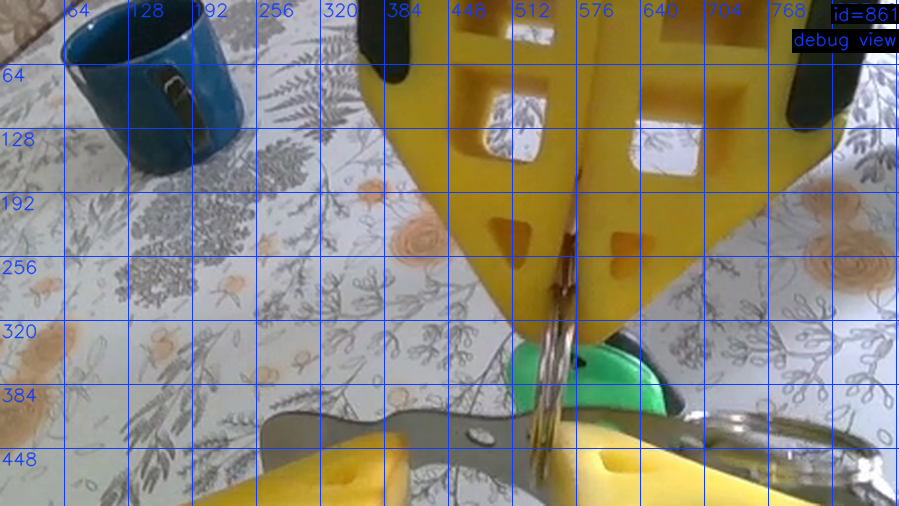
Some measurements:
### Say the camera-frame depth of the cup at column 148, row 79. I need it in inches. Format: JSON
{"result_in": 17.7}

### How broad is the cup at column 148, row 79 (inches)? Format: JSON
{"result_in": 3.3}

